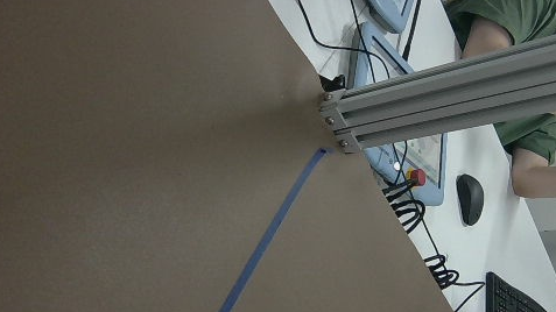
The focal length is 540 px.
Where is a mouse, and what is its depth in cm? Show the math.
Position in the image: (470, 192)
Endpoints: (467, 175), (475, 221)
Apparent size = √((475 − 467)² + (221 − 175)²) = 47 px
Physical size ≈ 9.9 cm
Distance from the camera = focal length × physical size / apparent size = 540 × 9.9 / 47 = 113.7 cm
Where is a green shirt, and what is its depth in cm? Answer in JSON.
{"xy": [533, 4], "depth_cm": 127.8}
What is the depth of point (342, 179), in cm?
59.7
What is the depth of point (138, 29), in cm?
40.4
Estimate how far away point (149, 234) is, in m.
0.386
